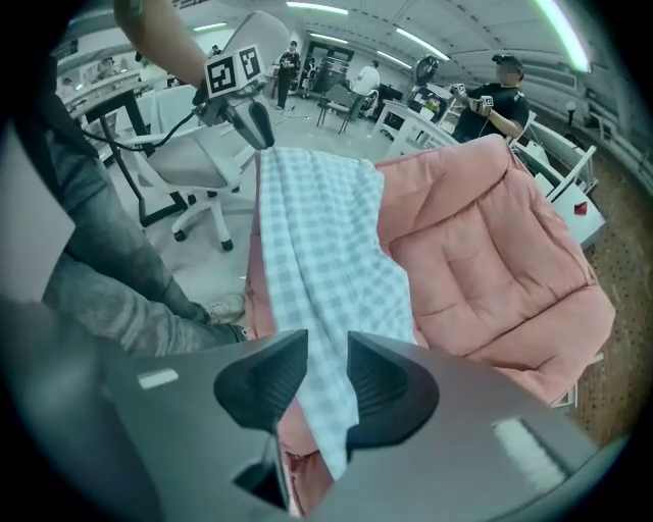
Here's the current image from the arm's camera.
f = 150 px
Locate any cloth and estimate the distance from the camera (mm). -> (x=316, y=254), 181 millimetres
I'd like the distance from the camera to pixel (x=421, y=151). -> 324 millimetres.
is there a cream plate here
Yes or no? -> No.
